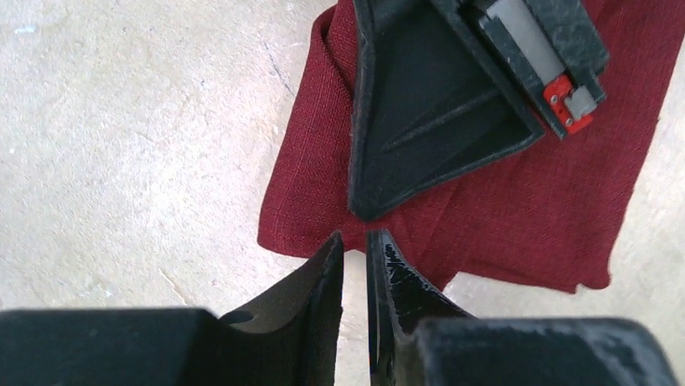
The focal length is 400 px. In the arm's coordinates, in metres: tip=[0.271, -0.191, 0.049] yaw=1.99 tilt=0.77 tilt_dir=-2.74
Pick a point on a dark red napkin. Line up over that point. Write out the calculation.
Dark red napkin: at (517, 224)
Spot straight below the gripper: (363, 220)
Error right in the picture ≈ 0.073 m
Error up in the picture ≈ -0.002 m
Picture right, in the arm's axes = (cos(yaw), sin(yaw)) = (cos(1.99), sin(1.99)) = (-0.407, 0.913)
Picture up, in the arm's axes = (-sin(yaw), cos(yaw)) = (-0.913, -0.407)
Move = error right · picture right + error up · picture up = 0.073 · (-0.407, 0.913) + (-0.002) · (-0.913, -0.407) = (-0.028, 0.067) m
Target = tip + move = (0.271, -0.191) + (-0.028, 0.067) = (0.243, -0.124) m
Distance to move = √((-0.028)² + 0.067²) = 0.073 m
Already lined up (within 0.02 m)? 0.073 ≥ 0.02, so no
